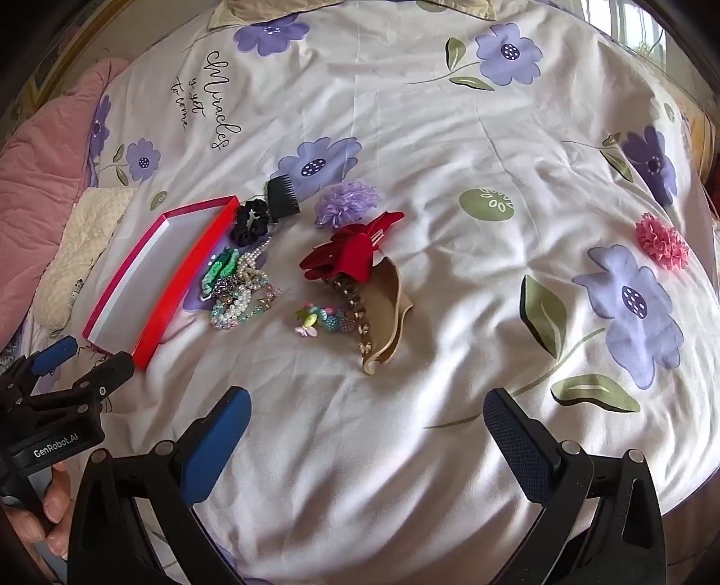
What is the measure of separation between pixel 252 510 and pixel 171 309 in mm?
250

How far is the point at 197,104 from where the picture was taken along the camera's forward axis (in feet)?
1.315

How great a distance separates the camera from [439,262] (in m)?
0.254

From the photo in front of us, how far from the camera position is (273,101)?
42.8 cm

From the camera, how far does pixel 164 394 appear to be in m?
0.213

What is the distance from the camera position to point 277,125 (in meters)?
0.448

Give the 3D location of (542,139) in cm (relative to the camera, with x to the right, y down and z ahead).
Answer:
(32.9, -31.4, 36.5)

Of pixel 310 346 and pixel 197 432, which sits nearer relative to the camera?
pixel 197 432

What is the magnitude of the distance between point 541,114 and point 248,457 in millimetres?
706

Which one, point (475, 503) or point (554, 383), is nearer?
point (475, 503)

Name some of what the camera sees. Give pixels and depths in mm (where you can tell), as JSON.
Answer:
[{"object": "red bow clip", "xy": [346, 256], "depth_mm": 214}, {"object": "pink flower", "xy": [662, 243]}]

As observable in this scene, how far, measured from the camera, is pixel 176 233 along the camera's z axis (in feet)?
1.313

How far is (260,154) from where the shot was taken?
1.478ft

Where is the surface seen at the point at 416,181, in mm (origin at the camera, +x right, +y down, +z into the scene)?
(66, -168, 334)

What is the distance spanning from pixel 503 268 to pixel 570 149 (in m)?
0.384

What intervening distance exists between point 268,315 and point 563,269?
29.9 centimetres

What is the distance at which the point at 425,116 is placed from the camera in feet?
1.369

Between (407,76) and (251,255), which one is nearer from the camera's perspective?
(251,255)
